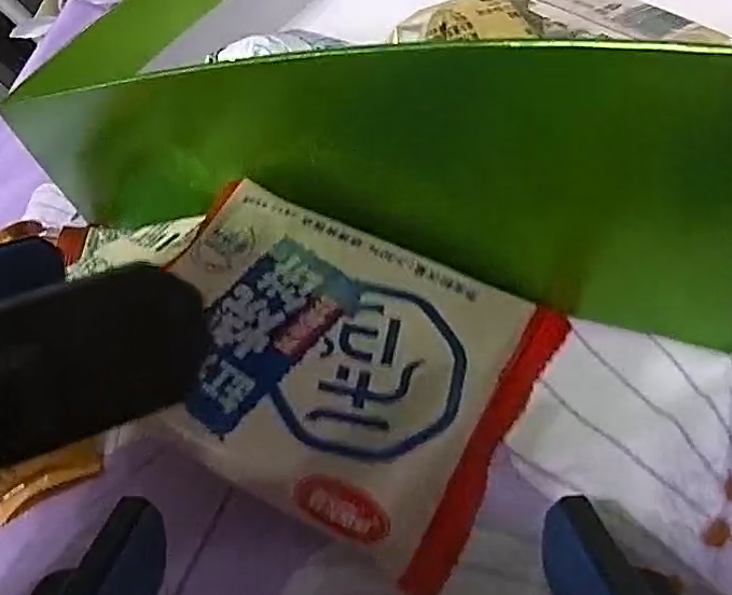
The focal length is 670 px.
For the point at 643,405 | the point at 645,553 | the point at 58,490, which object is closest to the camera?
the point at 645,553

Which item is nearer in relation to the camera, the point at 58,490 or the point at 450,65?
the point at 450,65

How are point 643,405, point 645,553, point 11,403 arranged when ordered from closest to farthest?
point 11,403 < point 645,553 < point 643,405

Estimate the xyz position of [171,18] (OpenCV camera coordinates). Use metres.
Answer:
(-0.095, -0.139, 0.299)

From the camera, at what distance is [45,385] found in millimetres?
68

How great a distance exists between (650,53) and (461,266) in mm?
80

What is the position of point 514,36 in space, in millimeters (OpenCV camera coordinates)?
(36, -64, 151)

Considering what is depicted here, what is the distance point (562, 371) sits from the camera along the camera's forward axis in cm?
14.3

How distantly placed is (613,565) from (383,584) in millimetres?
53

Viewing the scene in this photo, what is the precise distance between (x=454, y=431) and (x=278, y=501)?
0.122 feet

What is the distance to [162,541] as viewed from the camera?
4.44 inches

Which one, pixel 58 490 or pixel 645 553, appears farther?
pixel 58 490

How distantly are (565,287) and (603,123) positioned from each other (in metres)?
0.049

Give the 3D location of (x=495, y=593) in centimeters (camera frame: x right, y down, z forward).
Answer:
(2.4, 5.5, 11.4)

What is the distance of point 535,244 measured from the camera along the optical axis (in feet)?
0.450

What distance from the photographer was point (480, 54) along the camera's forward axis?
0.344 feet

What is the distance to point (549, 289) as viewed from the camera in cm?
14.7

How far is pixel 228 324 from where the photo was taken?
0.460 ft

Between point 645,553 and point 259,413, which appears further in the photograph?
point 259,413

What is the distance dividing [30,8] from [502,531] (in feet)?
5.543

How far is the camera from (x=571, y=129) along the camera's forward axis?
4.22 inches

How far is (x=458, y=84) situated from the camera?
0.113 meters

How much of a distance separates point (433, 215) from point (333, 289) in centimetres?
2.8
